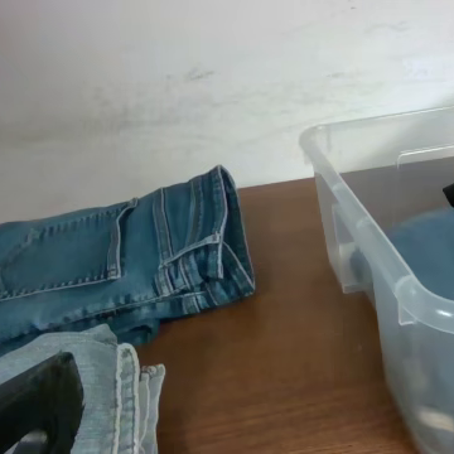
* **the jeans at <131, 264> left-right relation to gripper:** left
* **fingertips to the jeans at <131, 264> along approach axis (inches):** 10.4
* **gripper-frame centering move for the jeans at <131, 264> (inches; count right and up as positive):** (-5.7, -5.1)
